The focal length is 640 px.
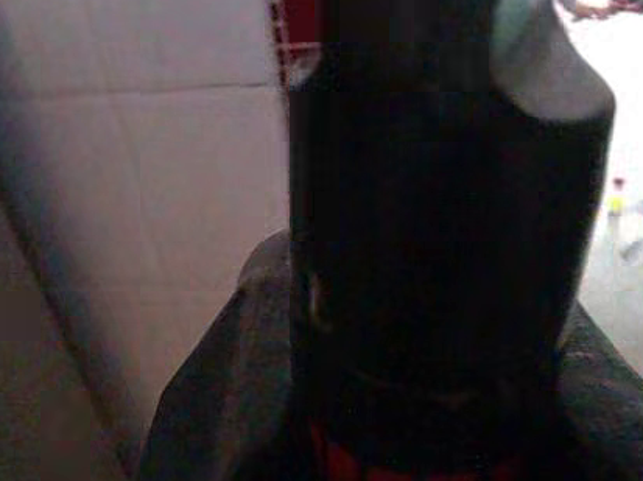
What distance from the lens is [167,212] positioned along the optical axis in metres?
0.680

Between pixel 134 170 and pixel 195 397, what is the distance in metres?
0.626

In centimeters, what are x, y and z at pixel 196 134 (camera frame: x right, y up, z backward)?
(-12.0, 10.3, -61.5)

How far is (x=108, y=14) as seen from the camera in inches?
22.27

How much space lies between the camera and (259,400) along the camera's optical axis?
0.201ft

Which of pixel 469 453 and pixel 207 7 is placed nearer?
pixel 469 453

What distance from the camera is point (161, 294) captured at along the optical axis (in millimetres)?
751

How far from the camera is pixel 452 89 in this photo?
54mm

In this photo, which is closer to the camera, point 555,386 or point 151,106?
point 555,386

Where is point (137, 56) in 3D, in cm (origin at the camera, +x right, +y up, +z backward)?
(-16.8, 17.0, -58.3)

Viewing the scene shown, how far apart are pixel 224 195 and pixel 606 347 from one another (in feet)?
1.953

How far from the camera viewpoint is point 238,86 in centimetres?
57.3

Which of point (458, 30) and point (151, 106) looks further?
point (151, 106)

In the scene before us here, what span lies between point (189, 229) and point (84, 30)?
0.222m

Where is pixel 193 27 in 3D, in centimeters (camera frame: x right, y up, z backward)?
(-11.1, 18.7, -55.2)

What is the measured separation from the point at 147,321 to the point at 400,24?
769mm

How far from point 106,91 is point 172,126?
71 mm

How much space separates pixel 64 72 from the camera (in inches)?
24.04

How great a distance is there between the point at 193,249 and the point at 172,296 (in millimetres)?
81

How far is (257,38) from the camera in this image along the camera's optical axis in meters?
0.542

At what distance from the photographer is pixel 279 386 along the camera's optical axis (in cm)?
6.2
